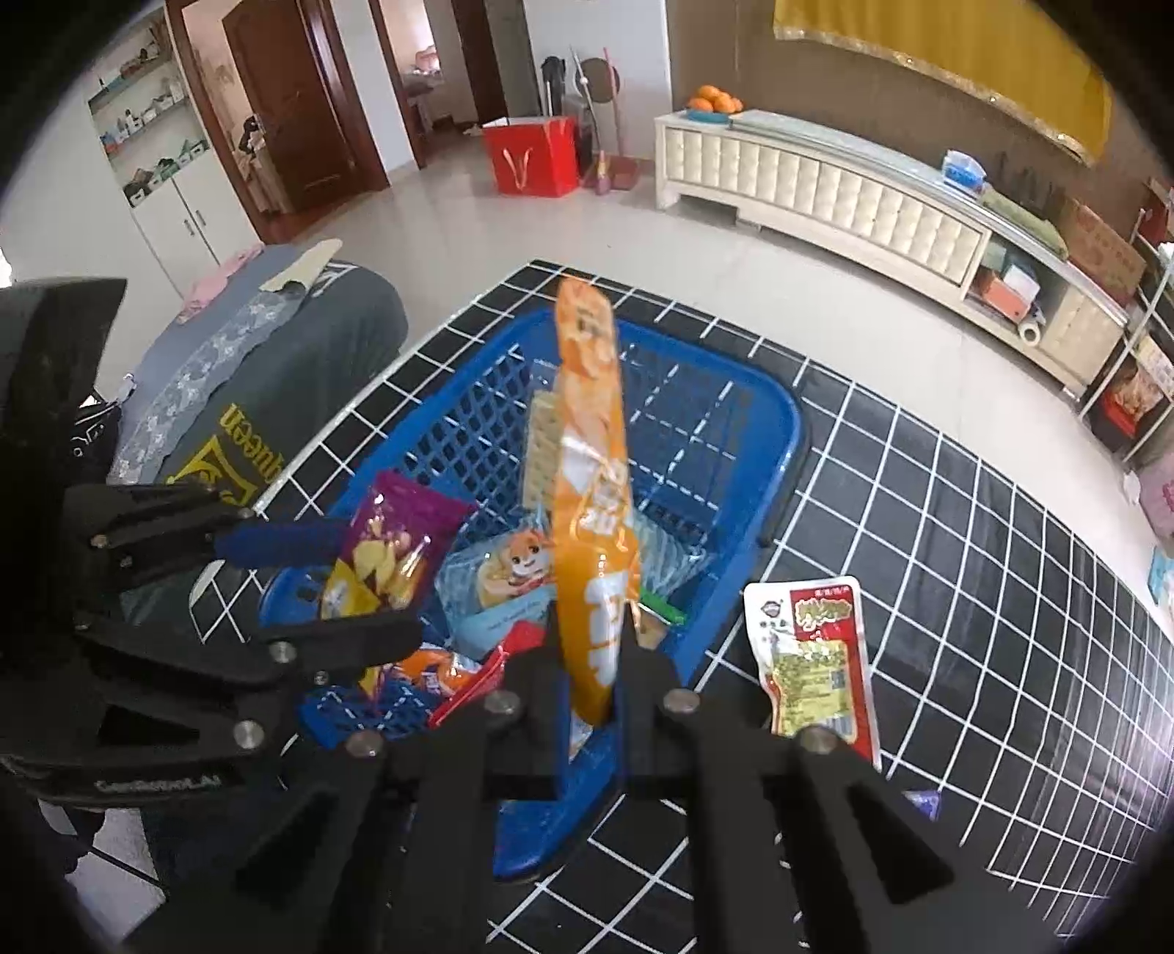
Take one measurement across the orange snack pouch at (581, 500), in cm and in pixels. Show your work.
True size ≈ 1.6 cm
Endpoints: (554, 502), (630, 499)
Size in the image = sqrt((630 - 554)^2 + (502 - 499)^2) = 76 px
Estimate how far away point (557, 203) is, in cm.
153.4
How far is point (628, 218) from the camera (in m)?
1.40
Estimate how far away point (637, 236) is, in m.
1.32
